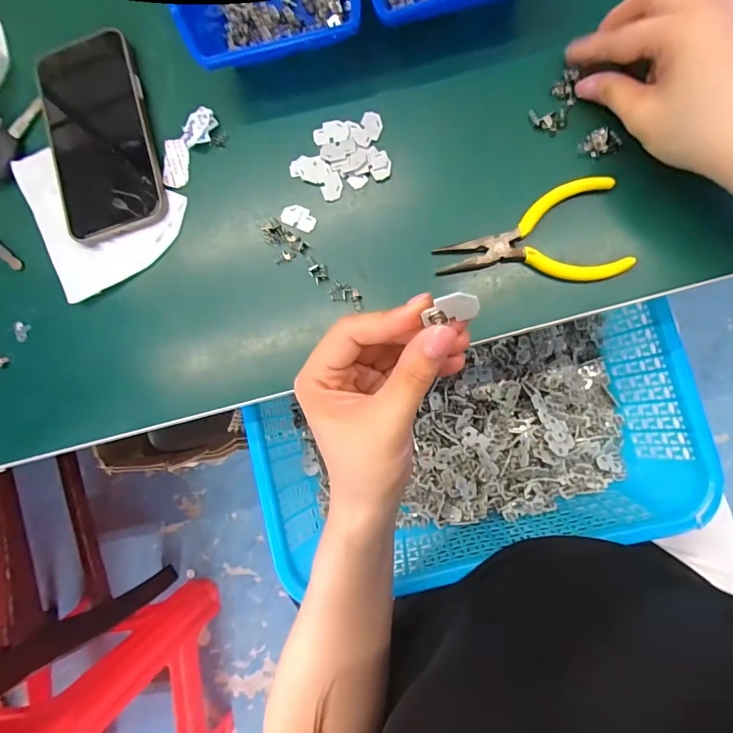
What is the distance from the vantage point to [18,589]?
0.686m

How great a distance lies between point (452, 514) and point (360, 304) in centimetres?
22.8

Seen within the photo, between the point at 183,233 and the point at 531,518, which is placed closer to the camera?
the point at 183,233

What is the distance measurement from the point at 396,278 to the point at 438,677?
240mm

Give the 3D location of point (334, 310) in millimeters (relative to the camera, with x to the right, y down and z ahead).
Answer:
(-23, -40, 313)

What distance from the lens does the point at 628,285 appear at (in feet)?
0.986

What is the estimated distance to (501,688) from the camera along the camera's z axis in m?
0.243

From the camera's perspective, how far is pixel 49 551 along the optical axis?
1.049 metres

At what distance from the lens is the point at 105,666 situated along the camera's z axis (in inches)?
31.23

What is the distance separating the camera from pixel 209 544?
1.037m

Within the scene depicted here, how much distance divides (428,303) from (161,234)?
238 mm

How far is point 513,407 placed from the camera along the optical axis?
1.340ft

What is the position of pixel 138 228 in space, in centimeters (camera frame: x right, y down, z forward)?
(-17.5, -10.6, 33.8)

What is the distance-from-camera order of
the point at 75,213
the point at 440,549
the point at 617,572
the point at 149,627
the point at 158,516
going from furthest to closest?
the point at 158,516 > the point at 149,627 > the point at 440,549 > the point at 75,213 > the point at 617,572

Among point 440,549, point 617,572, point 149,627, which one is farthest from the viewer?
point 149,627

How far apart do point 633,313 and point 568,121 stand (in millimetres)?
171

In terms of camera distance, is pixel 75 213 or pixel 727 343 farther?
pixel 727 343

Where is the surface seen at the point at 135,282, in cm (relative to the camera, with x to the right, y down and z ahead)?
(-17.8, -6.5, 34.1)

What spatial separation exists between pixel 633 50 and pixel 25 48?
46.8 centimetres

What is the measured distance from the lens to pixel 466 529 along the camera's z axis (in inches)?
15.98

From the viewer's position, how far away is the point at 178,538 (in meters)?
1.053

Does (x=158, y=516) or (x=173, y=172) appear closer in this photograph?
(x=173, y=172)

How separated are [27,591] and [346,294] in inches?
30.65
